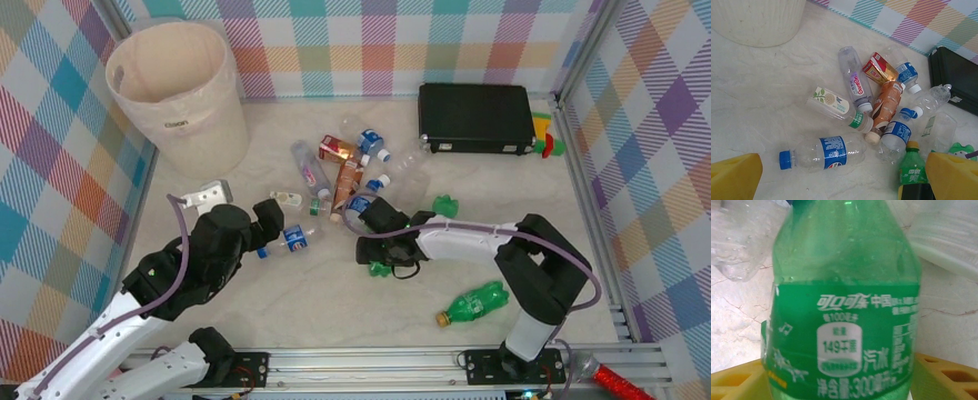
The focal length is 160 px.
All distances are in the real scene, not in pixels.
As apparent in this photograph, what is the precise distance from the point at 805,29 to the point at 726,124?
326 mm

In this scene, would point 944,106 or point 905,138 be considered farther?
point 944,106

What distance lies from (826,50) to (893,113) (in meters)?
0.25

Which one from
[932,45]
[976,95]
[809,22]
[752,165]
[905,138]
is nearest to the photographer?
[752,165]

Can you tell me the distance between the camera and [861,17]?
59.7 centimetres

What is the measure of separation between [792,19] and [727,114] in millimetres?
243

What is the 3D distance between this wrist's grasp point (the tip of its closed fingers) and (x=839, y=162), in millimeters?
211

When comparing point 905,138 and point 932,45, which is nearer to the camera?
point 905,138

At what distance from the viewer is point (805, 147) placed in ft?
0.94

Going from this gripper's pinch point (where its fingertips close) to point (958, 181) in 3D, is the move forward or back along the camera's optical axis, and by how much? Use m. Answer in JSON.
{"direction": "back", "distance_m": 0.024}

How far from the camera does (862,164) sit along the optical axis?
1.167 feet

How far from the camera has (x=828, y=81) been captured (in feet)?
1.38

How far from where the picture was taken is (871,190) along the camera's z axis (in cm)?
33.7

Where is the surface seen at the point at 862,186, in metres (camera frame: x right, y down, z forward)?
(0.041, 0.176, 0.334)

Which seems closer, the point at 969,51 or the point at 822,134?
the point at 822,134

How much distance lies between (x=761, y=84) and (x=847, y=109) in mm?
192

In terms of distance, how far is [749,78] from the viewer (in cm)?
34.8

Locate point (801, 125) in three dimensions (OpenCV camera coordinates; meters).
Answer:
(-0.085, 0.052, 0.345)

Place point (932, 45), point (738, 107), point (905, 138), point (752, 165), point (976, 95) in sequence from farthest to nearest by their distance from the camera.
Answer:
point (932, 45) → point (976, 95) → point (905, 138) → point (738, 107) → point (752, 165)

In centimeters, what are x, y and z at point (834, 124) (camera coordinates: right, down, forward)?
(-1.8, 5.5, 37.2)

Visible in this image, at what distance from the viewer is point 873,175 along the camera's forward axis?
35.2 centimetres

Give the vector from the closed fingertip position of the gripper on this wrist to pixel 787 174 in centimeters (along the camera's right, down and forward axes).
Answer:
(-10.1, 9.9, 20.2)

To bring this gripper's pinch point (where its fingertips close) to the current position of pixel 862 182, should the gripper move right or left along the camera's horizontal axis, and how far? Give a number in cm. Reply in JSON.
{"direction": "right", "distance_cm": 4.3}

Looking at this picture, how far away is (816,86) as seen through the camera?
326 mm

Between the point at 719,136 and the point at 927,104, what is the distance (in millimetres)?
476

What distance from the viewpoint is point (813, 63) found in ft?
1.41
